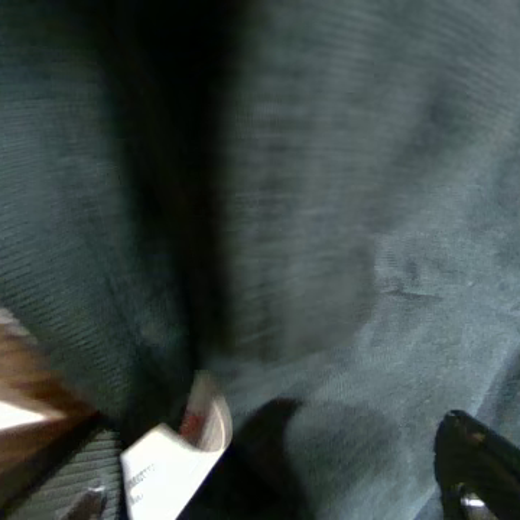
The TCP reaches the small white tag after a tool-frame translation of 0.022 m left, 0.005 m down and 0.004 m back.
